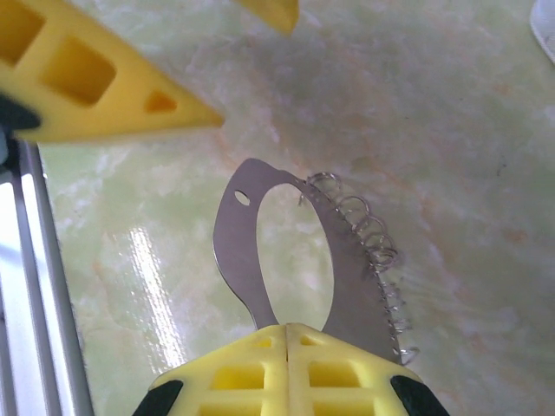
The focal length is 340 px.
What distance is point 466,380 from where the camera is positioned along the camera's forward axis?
21.1 cm

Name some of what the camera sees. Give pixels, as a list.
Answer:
- keyring [236,251]

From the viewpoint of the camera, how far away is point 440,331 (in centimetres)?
22.1

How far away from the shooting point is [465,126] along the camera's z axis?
0.26 metres

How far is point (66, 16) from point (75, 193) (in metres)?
0.25

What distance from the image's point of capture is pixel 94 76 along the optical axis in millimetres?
66

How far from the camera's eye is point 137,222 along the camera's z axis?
263 millimetres

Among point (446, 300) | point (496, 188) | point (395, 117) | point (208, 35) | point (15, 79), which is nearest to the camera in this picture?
point (15, 79)

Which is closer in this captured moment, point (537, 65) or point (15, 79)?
point (15, 79)

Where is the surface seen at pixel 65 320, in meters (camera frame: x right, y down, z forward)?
(-0.159, 0.083, 0.247)

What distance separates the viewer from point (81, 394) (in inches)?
9.06

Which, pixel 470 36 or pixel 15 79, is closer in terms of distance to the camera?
pixel 15 79

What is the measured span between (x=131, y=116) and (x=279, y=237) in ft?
0.62

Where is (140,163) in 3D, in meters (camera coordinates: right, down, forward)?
(-0.116, -0.037, 0.279)

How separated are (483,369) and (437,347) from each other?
0.03 meters

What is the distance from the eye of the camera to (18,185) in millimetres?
284

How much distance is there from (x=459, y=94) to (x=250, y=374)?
28.3 centimetres

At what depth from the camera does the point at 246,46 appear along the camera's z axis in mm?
307
